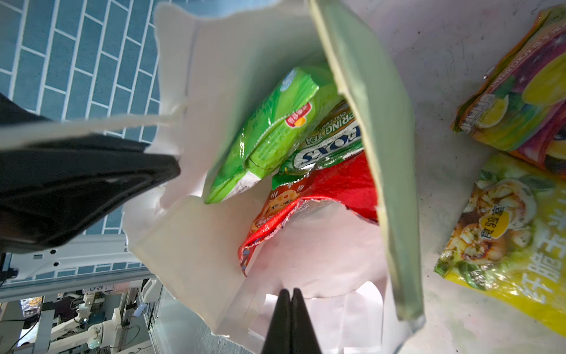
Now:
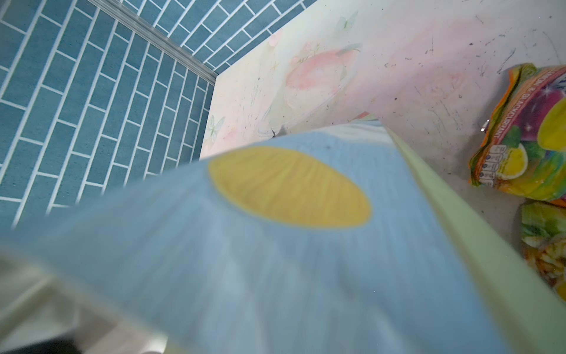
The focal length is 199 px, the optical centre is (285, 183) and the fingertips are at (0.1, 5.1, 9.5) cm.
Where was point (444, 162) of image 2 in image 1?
[441, 108]
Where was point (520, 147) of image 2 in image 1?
[506, 98]
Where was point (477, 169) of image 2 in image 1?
[462, 116]
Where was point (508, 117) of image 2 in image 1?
[511, 66]
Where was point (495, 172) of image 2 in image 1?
[476, 120]
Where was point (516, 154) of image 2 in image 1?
[499, 105]
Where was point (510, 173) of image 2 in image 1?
[487, 122]
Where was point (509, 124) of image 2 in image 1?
[509, 73]
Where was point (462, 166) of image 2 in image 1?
[454, 113]
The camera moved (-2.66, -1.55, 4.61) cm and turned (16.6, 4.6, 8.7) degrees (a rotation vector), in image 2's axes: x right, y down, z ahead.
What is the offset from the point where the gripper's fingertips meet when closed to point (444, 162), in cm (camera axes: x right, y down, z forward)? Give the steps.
In image 1: (441, 108)
Lens distortion: small
Corrected for the turn = (441, 108) rotated by (-16.6, -4.6, -8.7) degrees = (399, 153)
Disparity in x = 399 - 444 = -45 px
Pixels from centre = 399 - 285 = 114 px
Depth = (focal length * move right - pixels from centre * move ahead) / disparity = (199 * (-2.66) - 114 * 4.61) / (-45) = (-529.34 - 525.54) / (-45) = -1054.88 / (-45) = 23.4 cm
Right of the camera ≈ 18.8 cm
Down from the camera ≈ -2.3 cm
From the fingertips = (right, down, depth) - fingertips = (18.8, -2.3, 23.4) - (0.1, 5.1, 9.5) = (18.7, -7.4, 13.9) cm
Would closing now pinch that exact spot? no
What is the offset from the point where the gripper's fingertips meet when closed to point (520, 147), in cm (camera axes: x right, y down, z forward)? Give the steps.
In image 1: (506, 98)
Lens distortion: small
Corrected for the turn = (506, 98) rotated by (-16.6, -4.6, -8.7) degrees = (448, 138)
Disparity in x = 448 - 520 = -72 px
Pixels from centre = 448 - 285 = 163 px
Depth = (focal length * move right - pixels from centre * move ahead) / disparity = (199 * (-2.66) - 163 * 4.61) / (-72) = (-529.34 - 751.43) / (-72) = -1280.77 / (-72) = 17.8 cm
Right of the camera = (x - centre x) * depth / focal length = (520 - 285) * 17.8 / 199 = 21.0 cm
Down from the camera = (y - centre y) * depth / focal length = (147 - 183) * 17.8 / 199 = -3.2 cm
From the fingertips = (right, down, depth) - fingertips = (21.0, -3.2, 17.8) - (0.1, 5.1, 9.5) = (20.9, -8.3, 8.3) cm
Would closing now pinch that exact spot? no
